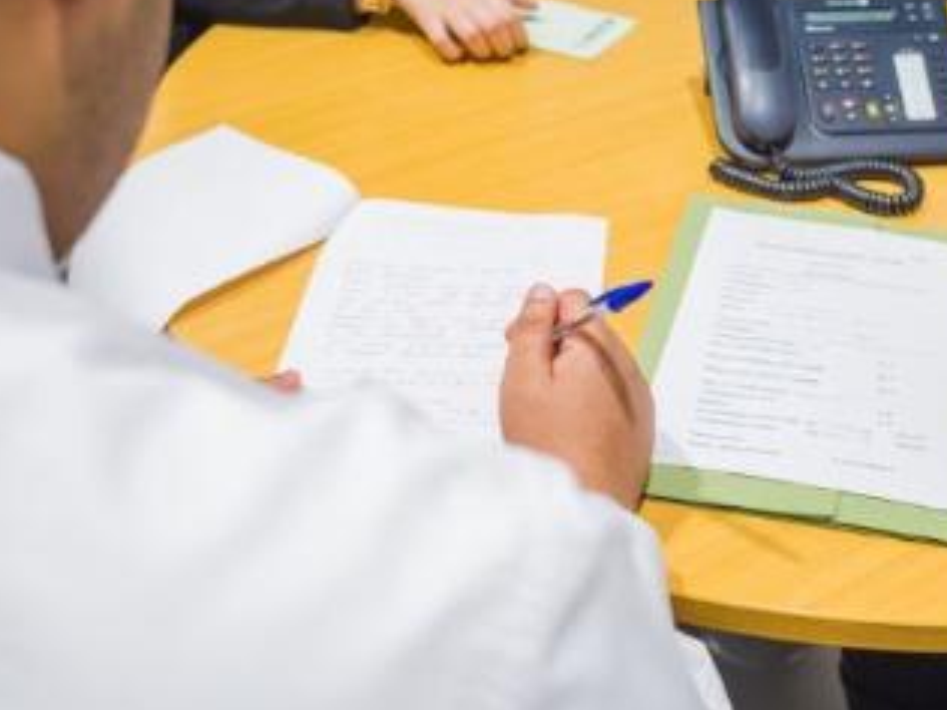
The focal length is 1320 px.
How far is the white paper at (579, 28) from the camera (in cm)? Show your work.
Edge pixels: (525, 18), (622, 38)
Actual span ≈ 10.7 cm
Span in pixels = √((622 - 525)² + (38 - 18)²) = 99 px
Depth = focal length × actual span / span in pixels = 1320 × 10.7 / 99 = 142.7 cm
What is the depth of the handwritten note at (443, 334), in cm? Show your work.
Edge pixels: (304, 289), (602, 289)
Actual span ≈ 22.6 cm
Span in pixels = 602 - 304 = 298 px
Depth = focal length × actual span / span in pixels = 1320 × 22.6 / 298 = 100.1 cm
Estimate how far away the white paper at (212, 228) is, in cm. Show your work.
Edge pixels: (74, 286), (306, 157)
Actual span ≈ 21.5 cm
Span in pixels = √((306 - 74)² + (286 - 157)²) = 265 px
Depth = focal length × actual span / span in pixels = 1320 × 21.5 / 265 = 107.1 cm
